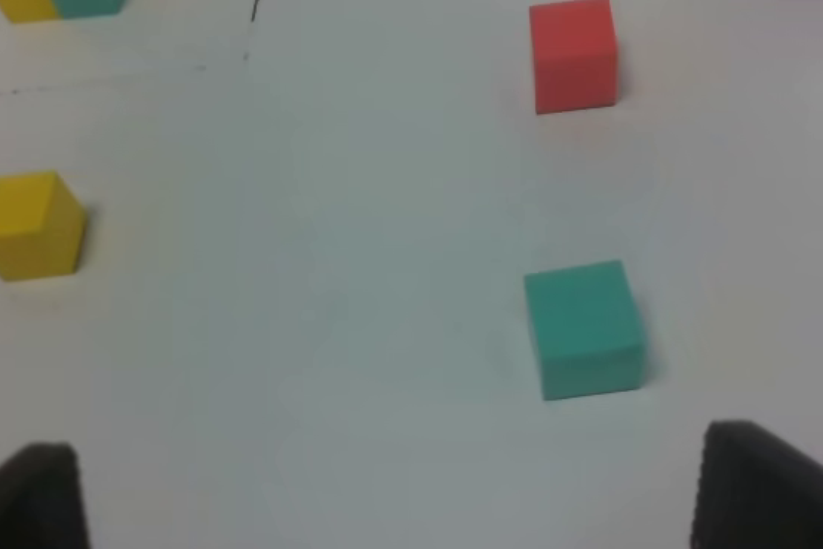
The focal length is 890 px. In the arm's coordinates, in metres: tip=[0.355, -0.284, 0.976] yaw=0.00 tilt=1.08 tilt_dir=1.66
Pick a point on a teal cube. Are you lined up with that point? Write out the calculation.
Teal cube: pixel (586, 328)
Going straight down, the gripper lands: below the image
Offset right in the image ≈ 0.060 m
Offset up in the image ≈ 0.151 m
Image right, in the arm's axes = (cos(yaw), sin(yaw)) = (cos(0.00), sin(0.00)) = (1.000, 0.000)
Image up, in the arm's axes = (-sin(yaw), cos(yaw)) = (0.000, 1.000)
Move = offset right × image right + offset up × image up = 0.060 × (1.000, 0.000) + 0.151 × (0.000, 1.000) = (0.060, 0.151) m
Target = tip + move = (0.355, -0.284) + (0.060, 0.151) = (0.415, -0.133) m
Distance to move = √(0.060² + 0.151²) = 0.162 m
Lined up (within 0.02 m)? 0.162 ≥ 0.02, so no
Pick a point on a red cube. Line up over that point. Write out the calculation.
Red cube: pixel (574, 54)
Going straight down, the gripper lands: below the image
Offset right in the image ≈ 0.081 m
Offset up in the image ≈ 0.305 m
Image right, in the arm's axes = (cos(yaw), sin(yaw)) = (cos(0.00), sin(0.00)) = (1.000, 0.000)
Image up, in the arm's axes = (-sin(yaw), cos(yaw)) = (0.000, 1.000)
Move = offset right × image right + offset up × image up = 0.081 × (1.000, 0.000) + 0.305 × (0.000, 1.000) = (0.081, 0.305) m
Target = tip + move = (0.355, -0.284) + (0.081, 0.305) = (0.436, 0.021) m
Distance to move = √(0.081² + 0.305²) = 0.316 m
Lined up already (within 0.02 m)? 0.316 ≥ 0.02, so no
